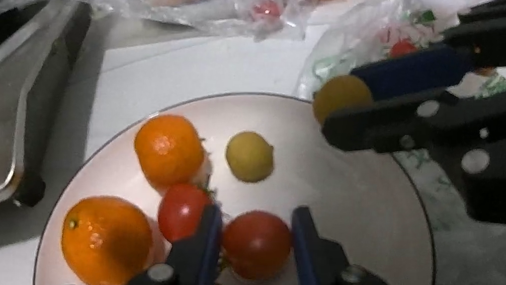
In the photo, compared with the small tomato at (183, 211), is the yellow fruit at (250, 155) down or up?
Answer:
Up.
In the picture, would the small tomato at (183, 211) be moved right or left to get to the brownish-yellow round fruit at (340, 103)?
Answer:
Right.
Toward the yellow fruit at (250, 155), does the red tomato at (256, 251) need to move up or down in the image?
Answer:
Up.
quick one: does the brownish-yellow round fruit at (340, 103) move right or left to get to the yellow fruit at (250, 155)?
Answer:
Left.
